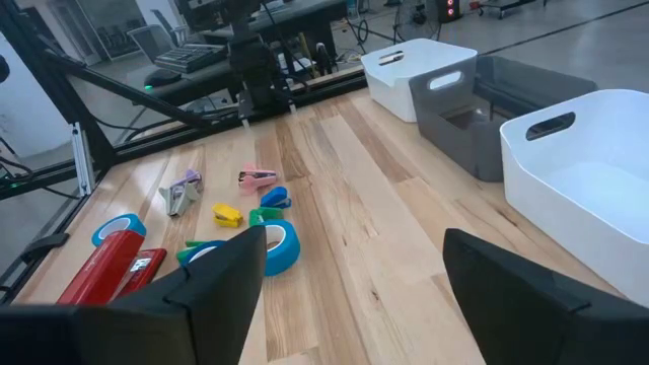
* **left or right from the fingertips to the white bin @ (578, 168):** Right.
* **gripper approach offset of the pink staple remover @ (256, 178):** 368 millimetres.
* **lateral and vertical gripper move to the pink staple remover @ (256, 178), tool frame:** Left: 114 millimetres and down: 110 millimetres.
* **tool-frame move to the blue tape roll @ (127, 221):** Left: 281 millimetres, down: 149 millimetres and forward: 304 millimetres.
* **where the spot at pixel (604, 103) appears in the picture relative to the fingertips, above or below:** Above.
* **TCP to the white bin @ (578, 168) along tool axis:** 247 millimetres.
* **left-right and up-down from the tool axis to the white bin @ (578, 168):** Right: 266 millimetres and down: 55 millimetres.
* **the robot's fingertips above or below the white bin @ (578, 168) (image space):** Below.
